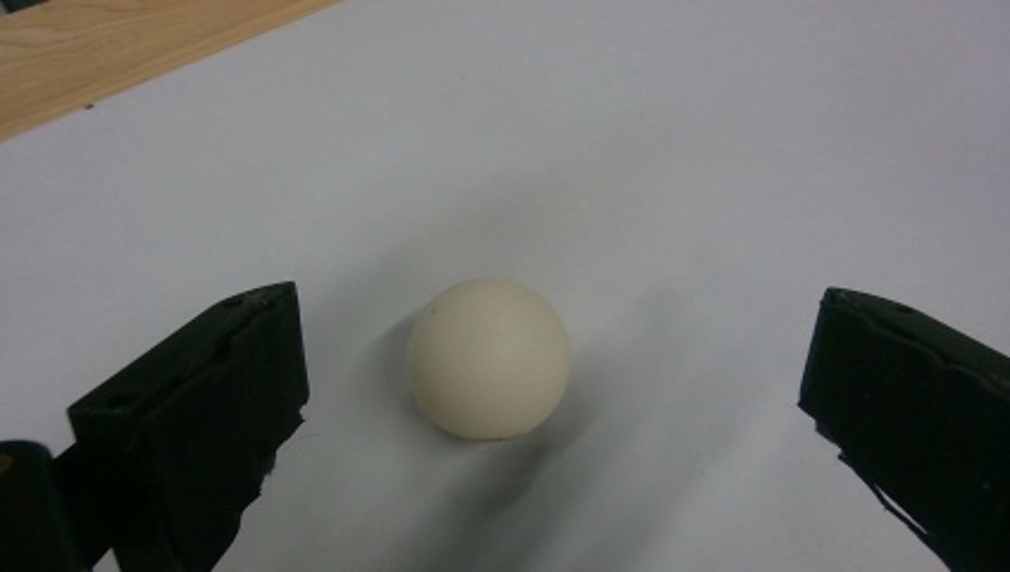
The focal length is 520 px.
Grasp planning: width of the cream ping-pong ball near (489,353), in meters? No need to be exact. Approximately 0.04m.
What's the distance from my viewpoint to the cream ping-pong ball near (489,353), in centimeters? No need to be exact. Approximately 11cm.
